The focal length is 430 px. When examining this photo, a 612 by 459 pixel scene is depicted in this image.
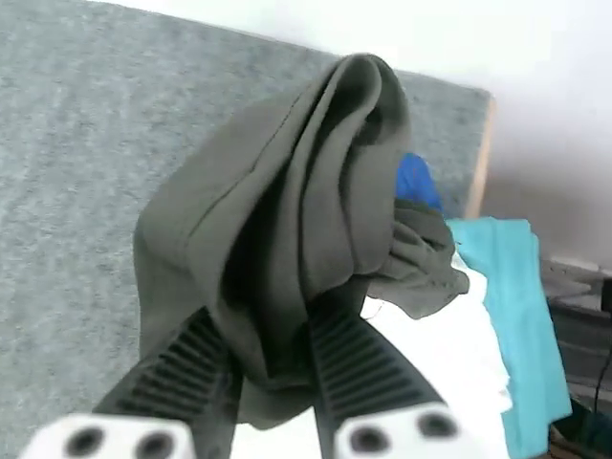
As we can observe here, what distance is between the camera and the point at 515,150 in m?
0.492

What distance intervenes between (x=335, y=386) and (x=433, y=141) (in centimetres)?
28.3

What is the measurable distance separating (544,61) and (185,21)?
0.290 metres

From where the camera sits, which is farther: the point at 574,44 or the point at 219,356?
the point at 574,44

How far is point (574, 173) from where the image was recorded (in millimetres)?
522

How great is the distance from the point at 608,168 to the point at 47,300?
575mm

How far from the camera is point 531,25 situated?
0.324m

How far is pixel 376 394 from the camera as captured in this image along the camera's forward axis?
86mm

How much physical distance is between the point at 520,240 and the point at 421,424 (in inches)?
9.50

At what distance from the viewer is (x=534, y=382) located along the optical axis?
271mm

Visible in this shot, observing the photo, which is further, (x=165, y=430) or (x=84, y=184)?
(x=84, y=184)

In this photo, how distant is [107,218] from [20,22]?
0.602ft

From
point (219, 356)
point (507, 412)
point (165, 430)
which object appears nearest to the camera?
point (165, 430)

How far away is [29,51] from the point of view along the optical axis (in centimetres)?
33.9

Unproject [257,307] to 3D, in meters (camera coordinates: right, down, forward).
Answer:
(-0.011, 0.022, 0.116)

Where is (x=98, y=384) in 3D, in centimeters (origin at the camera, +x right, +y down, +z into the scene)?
(-13.0, 10.4, 28.1)

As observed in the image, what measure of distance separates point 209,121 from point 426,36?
18.3cm

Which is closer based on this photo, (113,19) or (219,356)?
(219,356)

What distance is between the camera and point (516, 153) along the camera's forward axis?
49.9cm

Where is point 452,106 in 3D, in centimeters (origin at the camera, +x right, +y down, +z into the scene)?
(12.2, -9.3, 34.8)

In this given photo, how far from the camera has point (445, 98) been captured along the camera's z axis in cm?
34.9

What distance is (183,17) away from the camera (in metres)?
0.343

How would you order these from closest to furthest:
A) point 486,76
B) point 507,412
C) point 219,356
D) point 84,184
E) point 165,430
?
point 165,430 < point 219,356 < point 507,412 < point 84,184 < point 486,76
